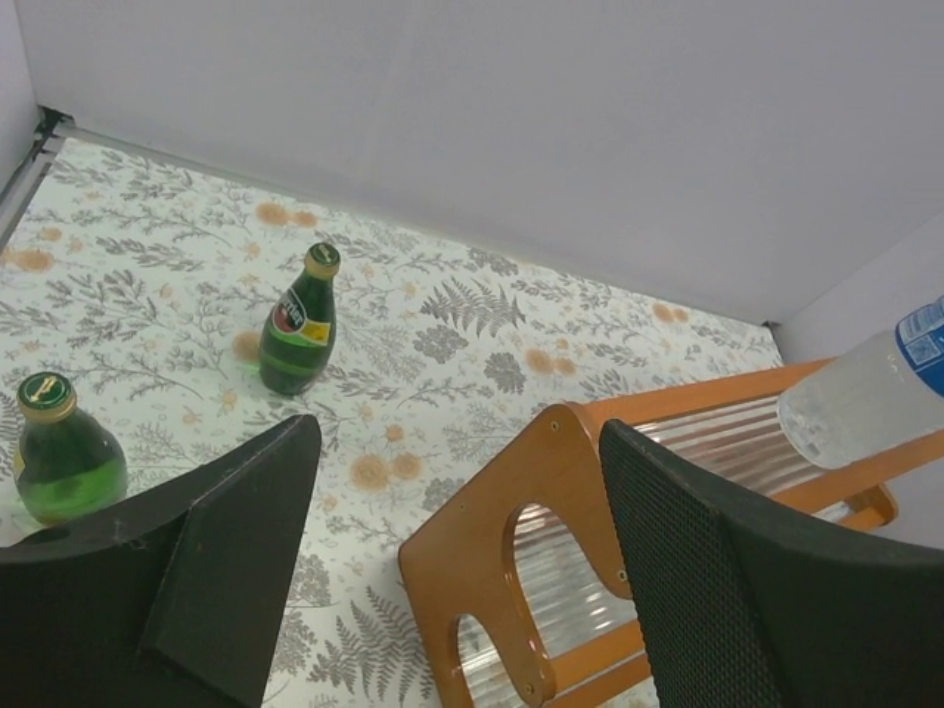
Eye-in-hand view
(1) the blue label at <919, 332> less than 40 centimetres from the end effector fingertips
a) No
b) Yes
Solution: b
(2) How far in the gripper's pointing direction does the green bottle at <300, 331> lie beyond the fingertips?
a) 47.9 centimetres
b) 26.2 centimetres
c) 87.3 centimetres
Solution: b
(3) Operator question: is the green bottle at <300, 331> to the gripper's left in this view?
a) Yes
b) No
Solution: a
